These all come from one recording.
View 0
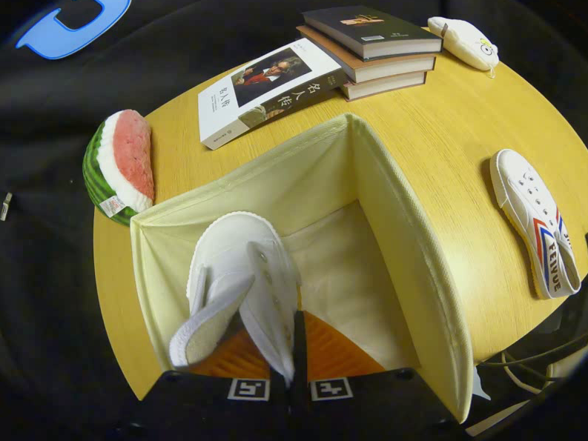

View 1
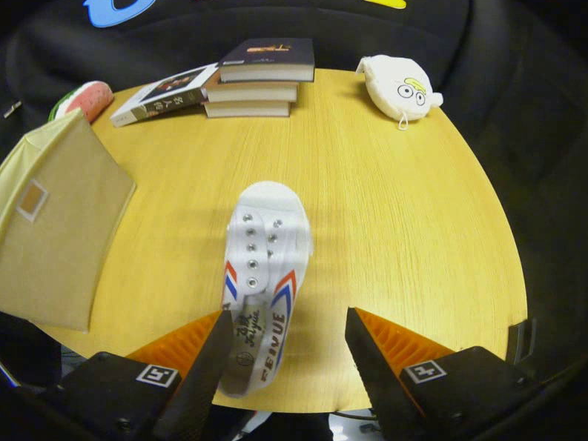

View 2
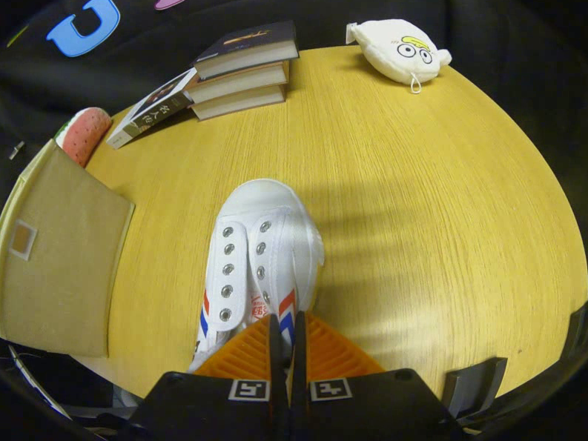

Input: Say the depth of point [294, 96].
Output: The camera is 0.351 m from point [294, 96].
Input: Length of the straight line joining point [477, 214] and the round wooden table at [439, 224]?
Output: Close to 0.046 m.
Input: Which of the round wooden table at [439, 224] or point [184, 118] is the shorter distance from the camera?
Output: The round wooden table at [439, 224] is the nearer one.
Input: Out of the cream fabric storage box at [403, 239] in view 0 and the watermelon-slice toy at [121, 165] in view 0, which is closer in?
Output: Pretty sure it's the cream fabric storage box.
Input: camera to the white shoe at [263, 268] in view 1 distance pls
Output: Depth: 0.194 m.
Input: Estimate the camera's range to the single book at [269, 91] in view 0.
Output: That's 0.329 m.
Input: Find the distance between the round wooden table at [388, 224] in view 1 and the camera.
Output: Roughly 0.282 m.
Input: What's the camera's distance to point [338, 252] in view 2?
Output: It's about 0.208 m away.
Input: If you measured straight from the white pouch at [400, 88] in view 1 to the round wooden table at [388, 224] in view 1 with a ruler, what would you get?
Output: About 0.292 m, straight-line.
